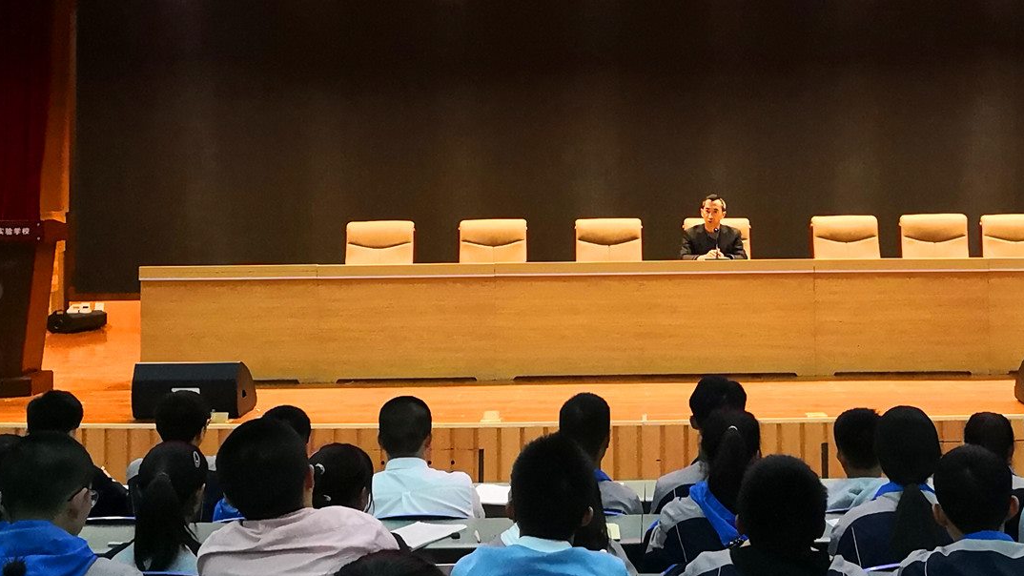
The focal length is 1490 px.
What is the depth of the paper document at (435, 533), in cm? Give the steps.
Edges: (403, 541), (464, 521)
Physical size: about 19.0 cm
Apparent size = sqrt((464 - 403)^2 + (541 - 521)^2) = 64 px
Distance = focal length * physical size / apparent size = 1490 * 19.0 / 64 = 442.3 cm
